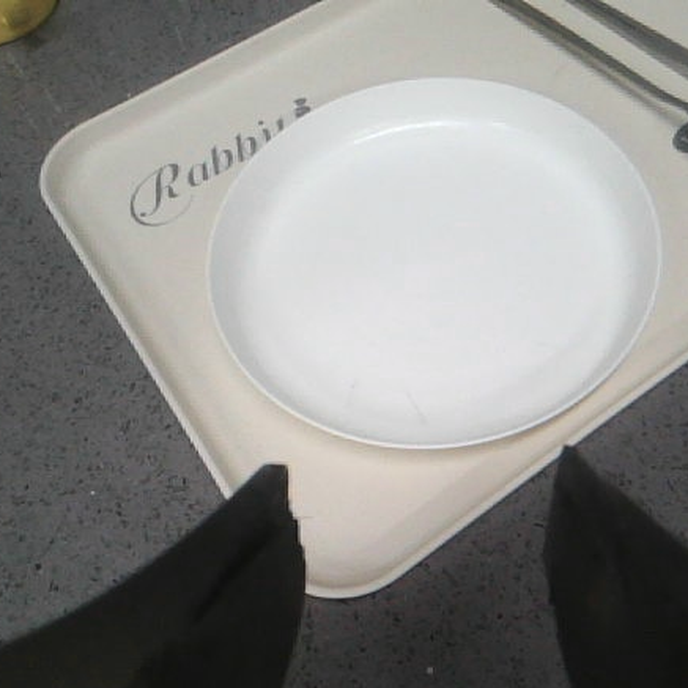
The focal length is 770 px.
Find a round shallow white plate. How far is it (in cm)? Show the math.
Location: (435, 258)
Opposite edges: (210, 262), (658, 262)
Apparent size = 658 - 210 = 448 px
Real size: about 18.2 cm
Depth = focal length * real size / apparent size = 770 * 18.2 / 448 = 31.3 cm
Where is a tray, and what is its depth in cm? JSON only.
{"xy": [137, 180], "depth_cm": 36.7}
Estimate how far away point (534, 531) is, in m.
0.272
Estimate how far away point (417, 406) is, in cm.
29.8
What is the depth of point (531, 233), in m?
0.334
